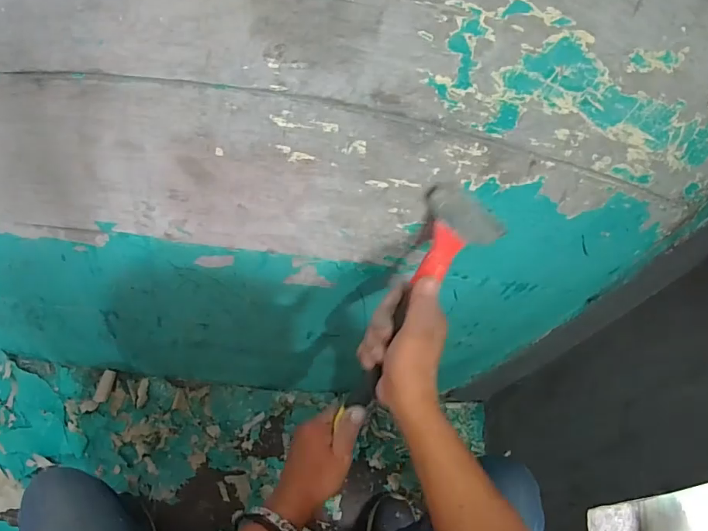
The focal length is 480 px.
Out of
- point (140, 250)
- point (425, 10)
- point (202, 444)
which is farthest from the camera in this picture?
point (202, 444)

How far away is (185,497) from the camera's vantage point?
0.748 metres

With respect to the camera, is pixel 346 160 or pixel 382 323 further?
pixel 382 323

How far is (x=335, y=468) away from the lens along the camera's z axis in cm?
44.6

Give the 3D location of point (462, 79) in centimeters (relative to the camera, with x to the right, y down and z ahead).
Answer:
(7.4, -12.9, 30.6)

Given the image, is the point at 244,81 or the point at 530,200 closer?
the point at 244,81

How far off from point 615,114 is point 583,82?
50 mm

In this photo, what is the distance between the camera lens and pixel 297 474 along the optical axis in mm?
444

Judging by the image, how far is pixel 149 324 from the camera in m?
0.642

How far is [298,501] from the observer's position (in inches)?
16.75

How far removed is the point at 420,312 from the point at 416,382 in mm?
64

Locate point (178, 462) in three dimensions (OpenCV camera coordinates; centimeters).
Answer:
(-32.6, 35.8, 78.2)

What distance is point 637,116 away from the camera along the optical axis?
12.77 inches

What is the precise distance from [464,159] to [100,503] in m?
0.434

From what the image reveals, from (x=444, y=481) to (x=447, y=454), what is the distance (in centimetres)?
2.6

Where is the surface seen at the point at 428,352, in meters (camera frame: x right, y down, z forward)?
(0.068, 0.079, 0.426)

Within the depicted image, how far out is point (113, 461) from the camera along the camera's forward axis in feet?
2.423

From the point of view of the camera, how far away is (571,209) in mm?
431

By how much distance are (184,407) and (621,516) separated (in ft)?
2.666

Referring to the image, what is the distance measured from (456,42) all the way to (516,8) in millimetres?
46

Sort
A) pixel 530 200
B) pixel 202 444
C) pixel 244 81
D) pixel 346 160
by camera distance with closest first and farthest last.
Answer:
pixel 244 81 < pixel 346 160 < pixel 530 200 < pixel 202 444

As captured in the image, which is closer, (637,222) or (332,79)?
(332,79)

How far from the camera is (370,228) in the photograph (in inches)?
18.14
